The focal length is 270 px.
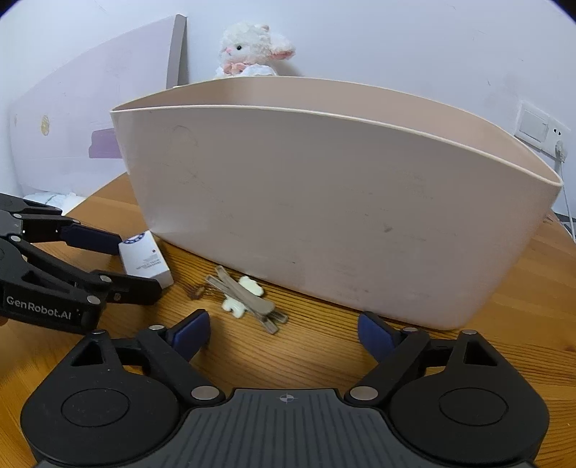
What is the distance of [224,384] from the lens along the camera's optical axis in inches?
4.84

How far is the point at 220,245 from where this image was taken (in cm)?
16.2

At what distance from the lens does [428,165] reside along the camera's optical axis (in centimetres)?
8.0

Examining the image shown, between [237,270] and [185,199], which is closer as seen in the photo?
[185,199]

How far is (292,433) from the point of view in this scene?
1.77 inches

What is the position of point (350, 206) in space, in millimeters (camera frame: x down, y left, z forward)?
(-19, -25, 104)

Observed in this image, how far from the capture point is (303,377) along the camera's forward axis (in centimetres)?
12.8

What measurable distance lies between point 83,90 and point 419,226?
955 millimetres

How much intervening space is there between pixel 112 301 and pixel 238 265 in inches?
3.18

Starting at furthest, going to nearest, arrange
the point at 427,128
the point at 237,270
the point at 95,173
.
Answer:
the point at 95,173 → the point at 427,128 → the point at 237,270

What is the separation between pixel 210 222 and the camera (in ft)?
0.494

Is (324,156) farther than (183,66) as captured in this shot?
No

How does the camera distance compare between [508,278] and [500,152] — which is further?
[508,278]

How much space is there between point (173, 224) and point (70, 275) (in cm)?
8.7

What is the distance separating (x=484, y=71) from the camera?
0.327 meters

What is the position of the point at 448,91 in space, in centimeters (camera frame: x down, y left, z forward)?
(-31.7, -31.5, 38.8)

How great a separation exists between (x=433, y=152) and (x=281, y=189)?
63mm

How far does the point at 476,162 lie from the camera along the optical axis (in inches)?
2.80

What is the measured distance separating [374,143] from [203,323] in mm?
108

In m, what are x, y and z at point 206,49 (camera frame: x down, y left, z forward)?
(-0.475, 0.190, 0.476)

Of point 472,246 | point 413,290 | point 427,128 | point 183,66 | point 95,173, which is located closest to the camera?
point 472,246

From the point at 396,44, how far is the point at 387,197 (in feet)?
1.625

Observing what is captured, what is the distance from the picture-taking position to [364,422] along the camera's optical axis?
0.047 metres
